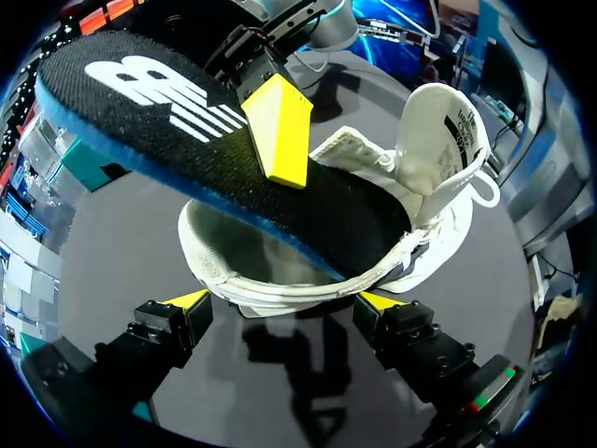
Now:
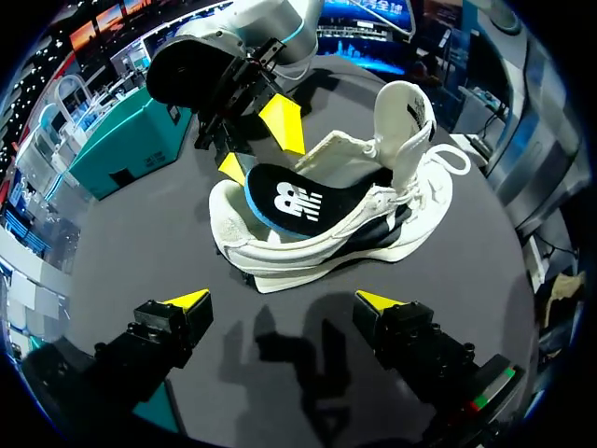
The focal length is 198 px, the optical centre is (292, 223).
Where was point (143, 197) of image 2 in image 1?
[136, 191]
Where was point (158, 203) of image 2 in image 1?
[150, 200]
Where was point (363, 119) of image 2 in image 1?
[379, 121]
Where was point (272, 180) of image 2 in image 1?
moved
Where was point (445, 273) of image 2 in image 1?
[453, 305]
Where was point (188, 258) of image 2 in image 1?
[176, 265]
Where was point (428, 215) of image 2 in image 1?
[445, 243]
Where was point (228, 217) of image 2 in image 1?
[200, 250]
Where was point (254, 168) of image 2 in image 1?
moved
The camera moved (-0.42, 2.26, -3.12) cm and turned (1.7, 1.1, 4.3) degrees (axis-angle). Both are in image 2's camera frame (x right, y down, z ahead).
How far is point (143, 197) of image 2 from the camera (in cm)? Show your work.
Match in image 1: (136, 191)
Lens distortion: too large to triangulate
Depth by eye ~ 31.1 cm
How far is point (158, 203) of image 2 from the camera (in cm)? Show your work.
Match in image 1: (150, 200)
Lens distortion: too large to triangulate
Depth by eye ~ 29.5 cm
